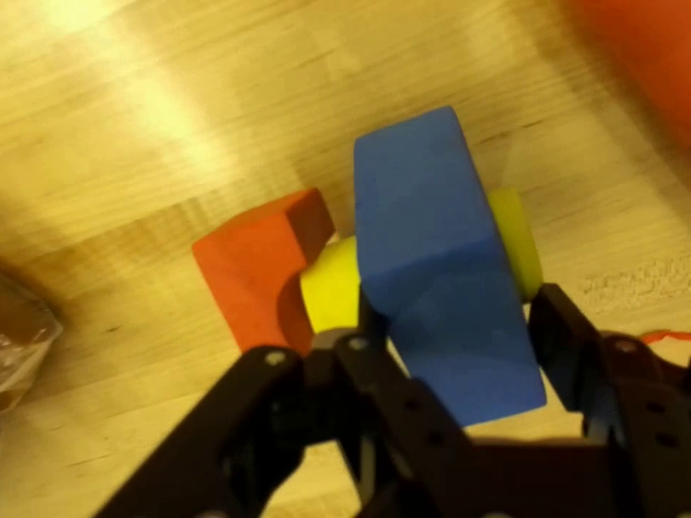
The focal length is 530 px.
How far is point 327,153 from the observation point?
0.245m

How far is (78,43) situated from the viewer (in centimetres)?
23.0

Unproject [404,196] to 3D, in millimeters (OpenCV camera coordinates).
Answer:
(18, -19, 159)

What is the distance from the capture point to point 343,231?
265 millimetres

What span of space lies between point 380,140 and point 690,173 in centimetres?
14.8

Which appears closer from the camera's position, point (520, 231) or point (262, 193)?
point (520, 231)

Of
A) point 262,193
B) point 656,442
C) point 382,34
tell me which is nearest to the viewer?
point 656,442

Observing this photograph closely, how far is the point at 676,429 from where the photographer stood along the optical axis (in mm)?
87

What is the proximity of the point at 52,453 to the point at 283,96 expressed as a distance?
1.026 feet

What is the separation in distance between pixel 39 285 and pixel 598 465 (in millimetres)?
301

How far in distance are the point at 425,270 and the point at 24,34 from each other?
207 millimetres

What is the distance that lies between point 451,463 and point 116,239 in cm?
24.6

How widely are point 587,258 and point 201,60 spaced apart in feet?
0.671

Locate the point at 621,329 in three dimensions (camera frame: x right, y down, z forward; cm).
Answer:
(15.0, 3.8, 28.1)

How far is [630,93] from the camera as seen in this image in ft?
0.715

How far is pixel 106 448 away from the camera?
373mm

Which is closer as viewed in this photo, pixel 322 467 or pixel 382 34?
pixel 382 34

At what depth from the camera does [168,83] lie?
0.235 m

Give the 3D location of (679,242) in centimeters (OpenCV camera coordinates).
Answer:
(16.2, -0.8, 25.0)

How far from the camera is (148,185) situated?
263 mm

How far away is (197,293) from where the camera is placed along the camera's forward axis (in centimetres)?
29.4

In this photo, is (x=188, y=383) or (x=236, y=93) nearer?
(x=236, y=93)

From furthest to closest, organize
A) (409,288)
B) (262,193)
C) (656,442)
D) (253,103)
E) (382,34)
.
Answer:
(262,193), (253,103), (382,34), (409,288), (656,442)
